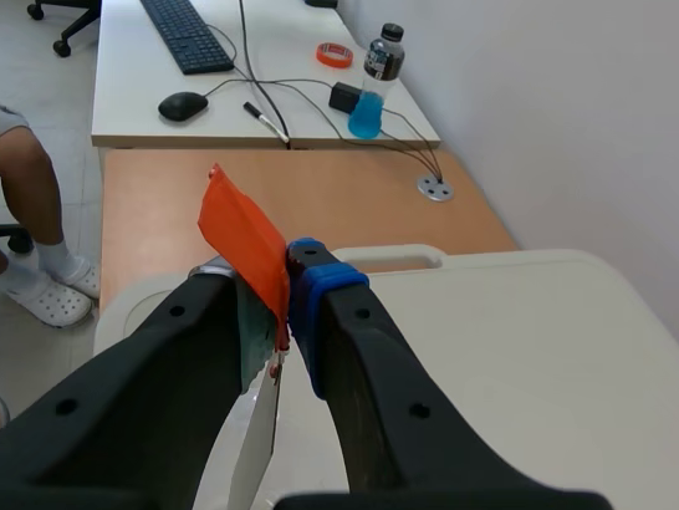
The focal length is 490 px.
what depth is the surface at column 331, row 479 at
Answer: ~33.5 cm
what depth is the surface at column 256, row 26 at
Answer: ~120.9 cm
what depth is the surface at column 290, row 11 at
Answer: ~131.8 cm
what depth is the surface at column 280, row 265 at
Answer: ~11.5 cm
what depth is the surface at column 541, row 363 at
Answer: ~43.9 cm
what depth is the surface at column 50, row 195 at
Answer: ~111.1 cm
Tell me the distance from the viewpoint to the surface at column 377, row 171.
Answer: ~93.8 cm
